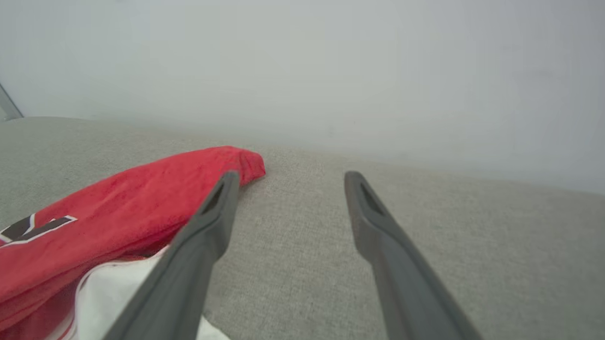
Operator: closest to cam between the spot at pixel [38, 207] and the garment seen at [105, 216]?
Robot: garment seen at [105, 216]
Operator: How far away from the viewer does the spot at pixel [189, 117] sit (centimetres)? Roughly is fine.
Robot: 55
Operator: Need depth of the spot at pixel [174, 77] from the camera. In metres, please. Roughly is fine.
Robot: 0.49
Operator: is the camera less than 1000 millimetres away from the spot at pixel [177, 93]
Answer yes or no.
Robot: Yes
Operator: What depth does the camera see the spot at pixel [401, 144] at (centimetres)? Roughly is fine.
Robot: 46
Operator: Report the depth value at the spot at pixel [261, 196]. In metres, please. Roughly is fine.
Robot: 0.26
